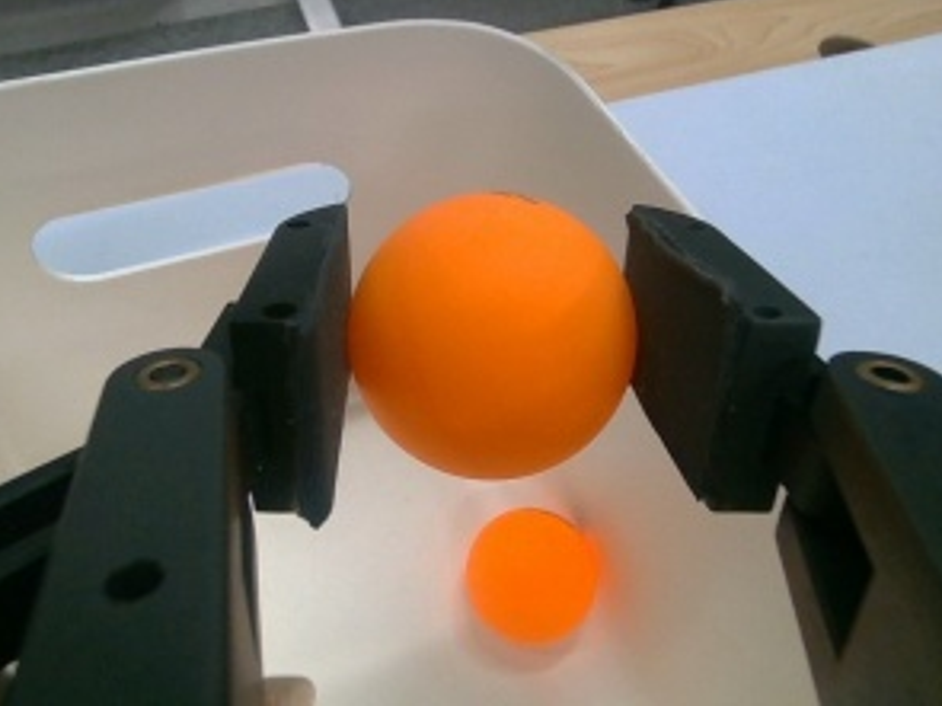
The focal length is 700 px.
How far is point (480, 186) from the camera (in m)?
0.19
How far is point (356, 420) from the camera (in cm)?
26.8
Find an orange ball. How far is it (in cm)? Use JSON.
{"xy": [534, 557], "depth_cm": 22.1}
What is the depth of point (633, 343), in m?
0.11
